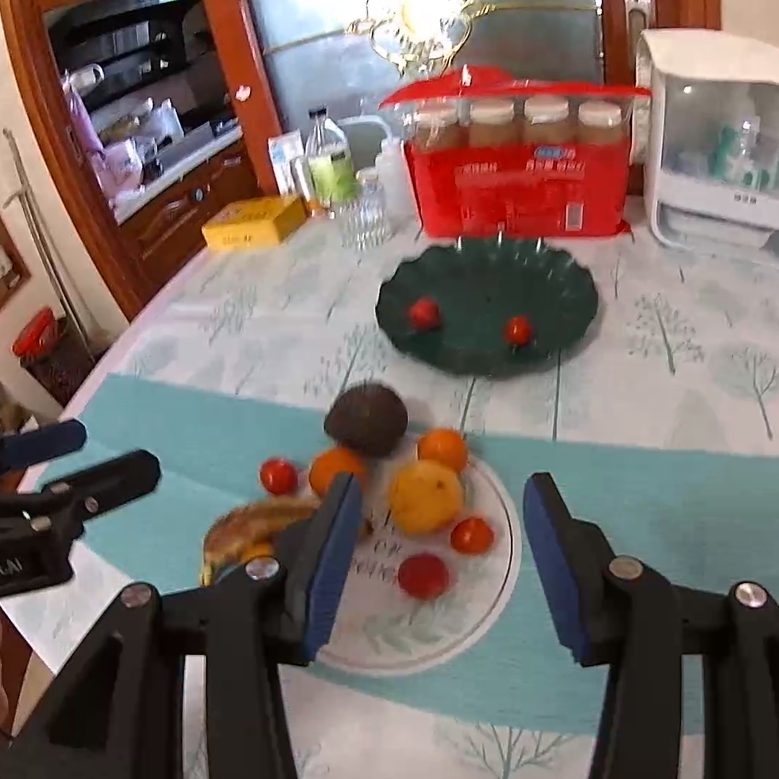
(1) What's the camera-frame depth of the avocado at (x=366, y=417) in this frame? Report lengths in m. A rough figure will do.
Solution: 0.34 metres
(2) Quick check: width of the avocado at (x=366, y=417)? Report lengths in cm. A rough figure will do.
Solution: 6 centimetres
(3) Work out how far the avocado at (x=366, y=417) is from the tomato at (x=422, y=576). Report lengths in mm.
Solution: 130 millimetres
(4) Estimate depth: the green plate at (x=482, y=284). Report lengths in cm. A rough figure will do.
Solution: 51 centimetres
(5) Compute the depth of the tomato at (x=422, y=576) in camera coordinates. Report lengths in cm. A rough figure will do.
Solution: 27 centimetres
